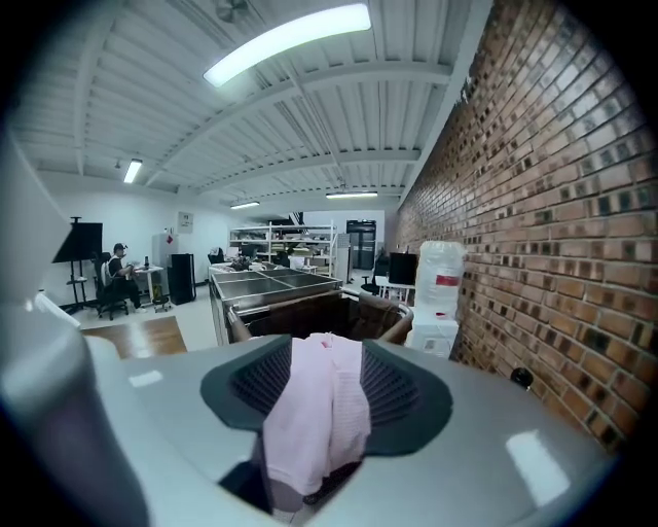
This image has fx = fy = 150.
[request] What's the camera depth reading for the spot at pixel (x=376, y=381)?
[reply] 7.9cm.
[request] Is the spot at pixel (x=398, y=385) nearer the camera than the spot at pixel (x=370, y=364), or is it the reverse?
[reply] The spot at pixel (x=398, y=385).
